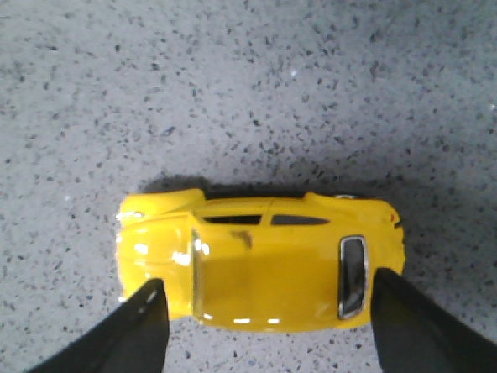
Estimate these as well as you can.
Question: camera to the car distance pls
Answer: 126 mm.

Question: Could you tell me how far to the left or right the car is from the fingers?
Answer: Left by 3 mm.

